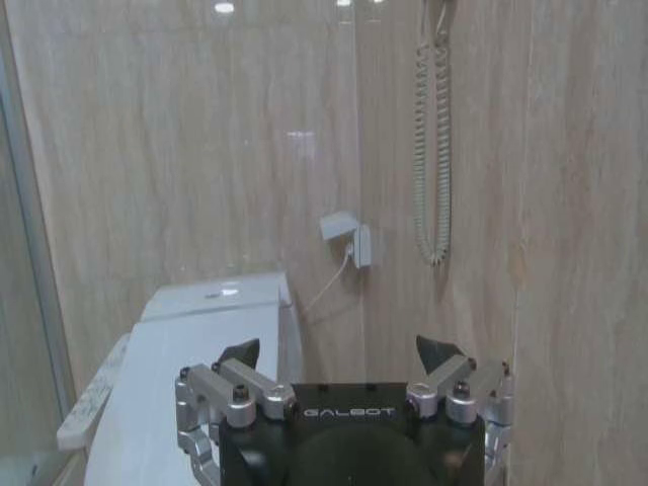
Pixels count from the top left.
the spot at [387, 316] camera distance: 37 in
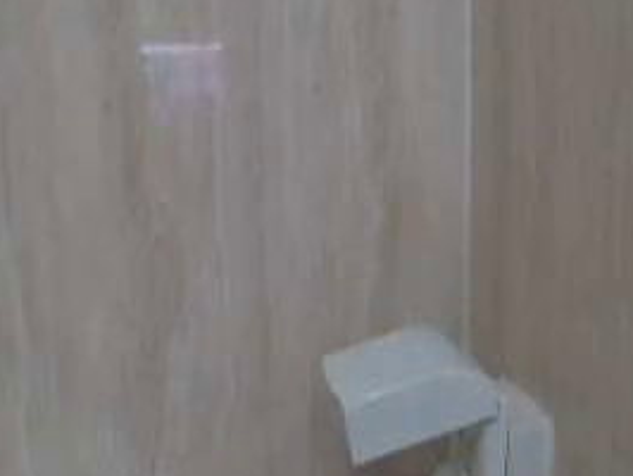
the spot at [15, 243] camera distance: 24 in
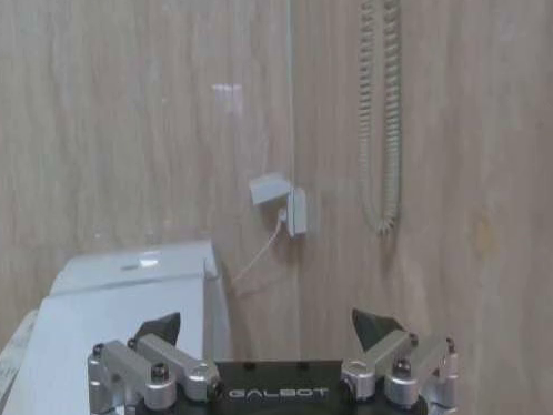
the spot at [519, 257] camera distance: 13 in
